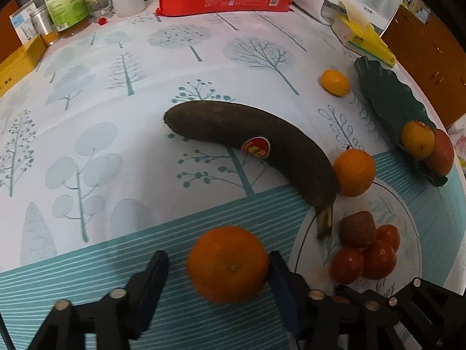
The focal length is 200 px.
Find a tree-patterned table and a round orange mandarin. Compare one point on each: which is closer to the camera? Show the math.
Tree-patterned table: at (84, 112), depth ≈ 15.7 cm
Round orange mandarin: at (227, 263), depth ≈ 9.6 cm
Depths: 9.6 < 15.7
Answer: round orange mandarin
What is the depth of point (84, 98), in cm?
16.2
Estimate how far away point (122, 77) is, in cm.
17.1
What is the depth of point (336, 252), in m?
0.14
